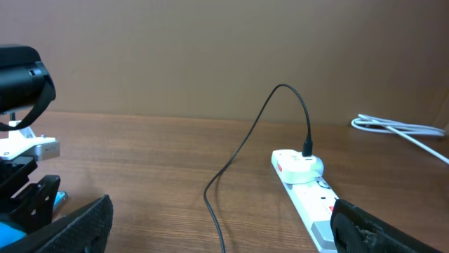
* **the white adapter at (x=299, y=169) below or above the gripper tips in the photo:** Above.
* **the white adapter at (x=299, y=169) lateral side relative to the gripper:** Right.
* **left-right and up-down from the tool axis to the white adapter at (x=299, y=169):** Right 0.117m, down 0.134m.
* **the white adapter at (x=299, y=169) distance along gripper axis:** 0.218m.
